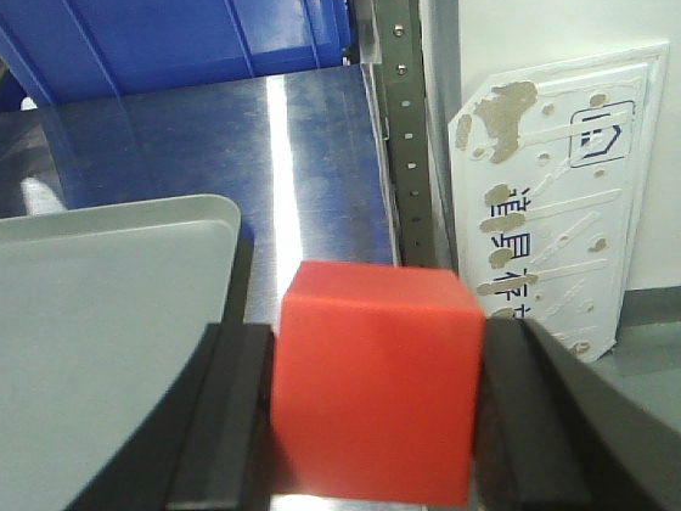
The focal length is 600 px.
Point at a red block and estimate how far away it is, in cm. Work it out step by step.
Pixel: (378, 346)
Edge pixels: (273, 374), (476, 391)
Size in pixels = √((476 - 273)² + (391 - 374)²) = 204 px
Physical size ≈ 3.2 cm
Distance = focal length · physical size / size in pixels = 600 · 3.2 / 204 = 9.4 cm
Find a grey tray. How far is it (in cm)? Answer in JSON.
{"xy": [100, 297], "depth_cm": 37.6}
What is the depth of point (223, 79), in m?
0.614
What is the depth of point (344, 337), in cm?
9.3
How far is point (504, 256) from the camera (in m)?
1.019
